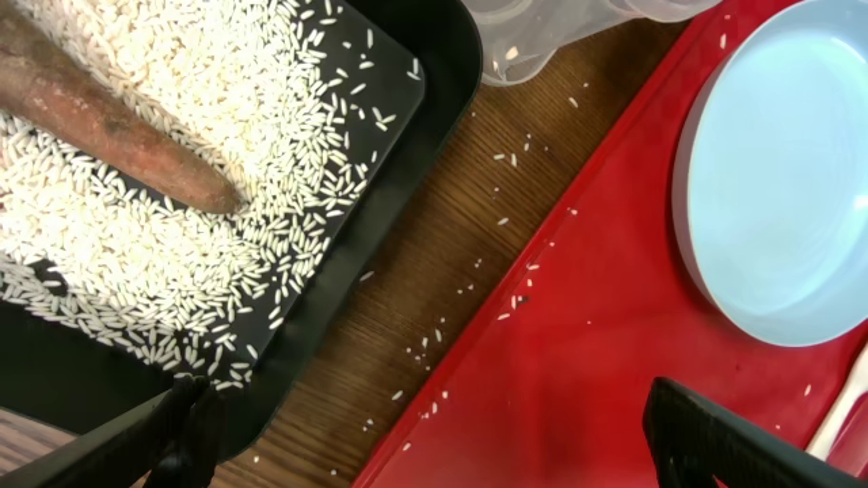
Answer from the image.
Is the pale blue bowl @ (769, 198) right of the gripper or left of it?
Right.
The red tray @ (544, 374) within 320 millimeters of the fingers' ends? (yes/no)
Yes.
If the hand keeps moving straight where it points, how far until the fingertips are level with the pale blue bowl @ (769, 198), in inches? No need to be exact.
7 inches.
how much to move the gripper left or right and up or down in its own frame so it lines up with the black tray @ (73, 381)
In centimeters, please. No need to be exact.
Left 13 centimeters, down 4 centimeters.
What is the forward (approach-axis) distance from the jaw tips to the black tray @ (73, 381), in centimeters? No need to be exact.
5 centimeters.
